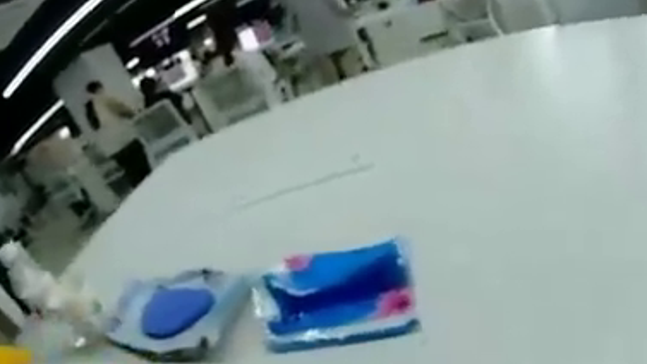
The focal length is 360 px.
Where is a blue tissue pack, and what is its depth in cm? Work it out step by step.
Location: (338, 297)
Opposite edges: (258, 310), (410, 285)
Apparent size = sqrt((410 - 258)^2 + (310 - 285)^2) = 154 px
Real size: about 13.2 cm
Distance = focal length * real size / apparent size = 360 * 13.2 / 154 = 30.9 cm
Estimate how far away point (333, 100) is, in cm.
85.7
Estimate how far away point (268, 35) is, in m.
3.016
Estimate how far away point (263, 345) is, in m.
0.309
